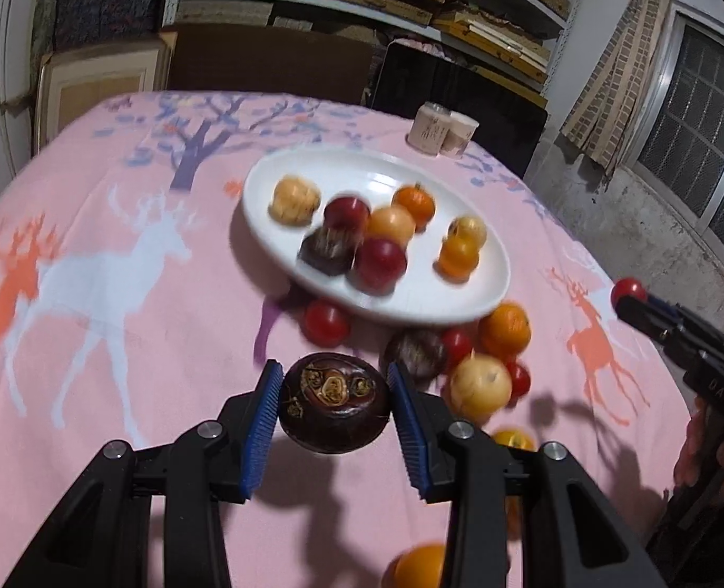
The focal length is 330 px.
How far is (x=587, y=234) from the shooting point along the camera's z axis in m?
1.357

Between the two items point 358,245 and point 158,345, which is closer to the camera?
point 158,345

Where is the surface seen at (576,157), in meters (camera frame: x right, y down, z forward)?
(1.168, -0.716, 1.346)

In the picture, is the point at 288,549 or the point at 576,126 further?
the point at 576,126

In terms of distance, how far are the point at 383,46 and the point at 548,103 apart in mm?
1045

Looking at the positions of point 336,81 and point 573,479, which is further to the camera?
point 336,81

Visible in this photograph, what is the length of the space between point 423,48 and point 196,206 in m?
1.420

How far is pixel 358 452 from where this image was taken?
16.6 cm

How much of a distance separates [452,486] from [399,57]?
1.434m

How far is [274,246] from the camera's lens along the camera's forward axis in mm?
203

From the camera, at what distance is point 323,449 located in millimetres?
103

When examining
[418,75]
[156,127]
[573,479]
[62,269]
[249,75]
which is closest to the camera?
[573,479]

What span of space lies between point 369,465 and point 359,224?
0.582ft

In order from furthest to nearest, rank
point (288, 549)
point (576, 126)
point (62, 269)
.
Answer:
point (576, 126), point (62, 269), point (288, 549)

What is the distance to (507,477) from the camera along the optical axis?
0.066 m

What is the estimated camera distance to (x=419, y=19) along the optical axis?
3.341 feet

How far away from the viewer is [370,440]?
0.107 meters

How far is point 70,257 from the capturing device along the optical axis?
17.0 cm

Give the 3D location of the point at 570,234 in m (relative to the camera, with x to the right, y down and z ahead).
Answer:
(0.391, -0.108, 0.506)

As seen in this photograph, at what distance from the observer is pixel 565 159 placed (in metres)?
1.417

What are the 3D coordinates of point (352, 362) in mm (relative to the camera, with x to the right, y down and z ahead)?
(-3, 25, 118)

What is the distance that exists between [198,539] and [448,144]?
2.178 feet

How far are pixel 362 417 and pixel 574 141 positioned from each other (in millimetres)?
1784
